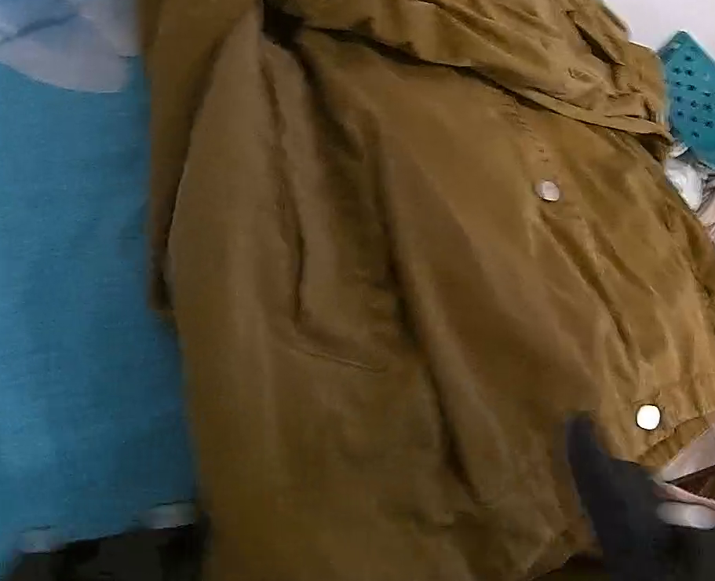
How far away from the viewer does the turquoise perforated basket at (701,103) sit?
About 722 millimeters.

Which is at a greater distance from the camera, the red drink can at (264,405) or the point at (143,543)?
I can't see the red drink can here.

